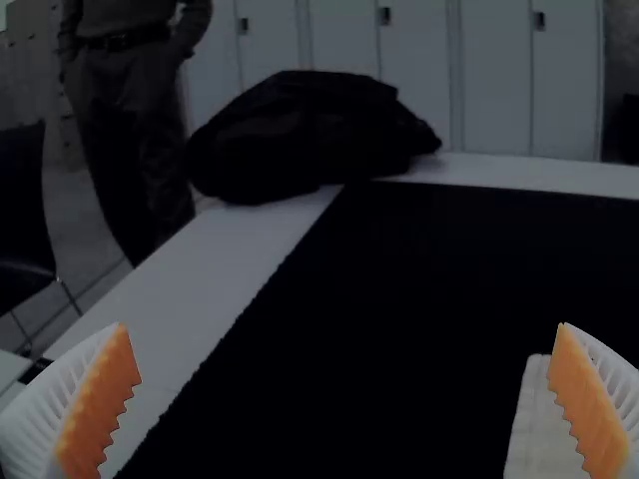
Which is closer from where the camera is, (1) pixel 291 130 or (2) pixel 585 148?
(1) pixel 291 130

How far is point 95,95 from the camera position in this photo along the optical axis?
1413 mm

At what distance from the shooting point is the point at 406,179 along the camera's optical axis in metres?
0.959

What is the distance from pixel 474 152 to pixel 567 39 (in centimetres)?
102.5

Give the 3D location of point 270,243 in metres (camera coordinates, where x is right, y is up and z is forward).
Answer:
(-0.105, 0.007, 0.737)

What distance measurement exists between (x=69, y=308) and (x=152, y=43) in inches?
51.10

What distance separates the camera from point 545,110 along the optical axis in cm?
324.1

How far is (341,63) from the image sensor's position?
3465mm

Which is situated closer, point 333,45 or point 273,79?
point 273,79

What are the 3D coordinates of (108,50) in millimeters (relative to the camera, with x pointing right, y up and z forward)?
(-705, 584, 1371)

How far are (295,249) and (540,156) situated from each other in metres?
3.071

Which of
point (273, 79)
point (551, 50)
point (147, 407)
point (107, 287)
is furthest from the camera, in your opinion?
point (551, 50)

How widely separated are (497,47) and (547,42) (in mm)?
336

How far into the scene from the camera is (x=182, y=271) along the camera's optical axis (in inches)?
26.39

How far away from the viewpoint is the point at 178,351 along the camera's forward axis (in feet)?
1.683

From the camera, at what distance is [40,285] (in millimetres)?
1331

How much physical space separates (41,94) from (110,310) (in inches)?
181.29

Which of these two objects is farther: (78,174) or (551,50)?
(78,174)

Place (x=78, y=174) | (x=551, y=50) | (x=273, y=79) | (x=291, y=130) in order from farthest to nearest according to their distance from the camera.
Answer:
(x=78, y=174)
(x=551, y=50)
(x=273, y=79)
(x=291, y=130)

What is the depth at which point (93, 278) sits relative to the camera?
235.4cm

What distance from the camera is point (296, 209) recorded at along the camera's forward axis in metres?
0.856

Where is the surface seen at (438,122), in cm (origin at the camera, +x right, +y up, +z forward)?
(59.0, 83.0, 348.3)

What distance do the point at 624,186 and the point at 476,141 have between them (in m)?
2.656
